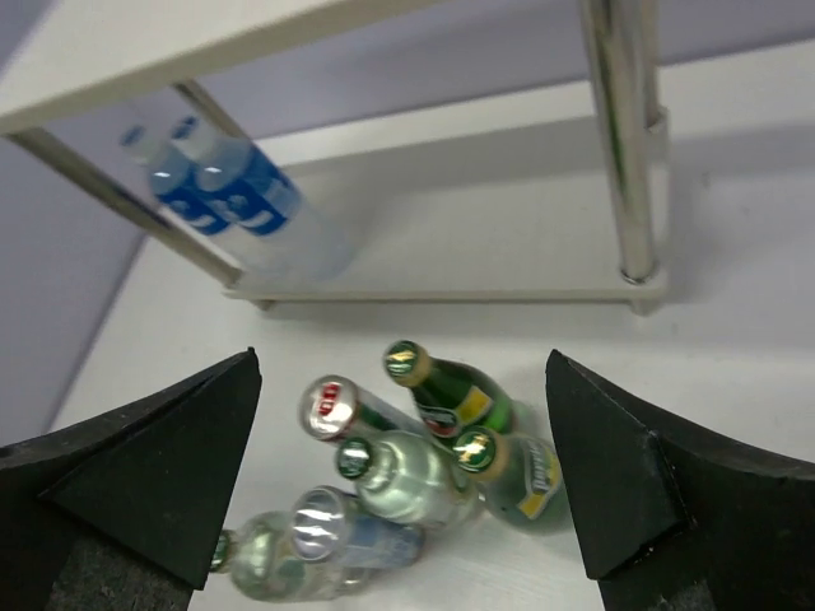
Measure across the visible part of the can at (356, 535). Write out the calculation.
True size ≈ 4.7 cm
Endpoints: (353, 567), (360, 506)
Size in pixels = √((360 - 353)² + (567 - 506)²) = 61 px
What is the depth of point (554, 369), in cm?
14.0
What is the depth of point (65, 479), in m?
0.070
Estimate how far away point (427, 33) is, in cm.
60.8
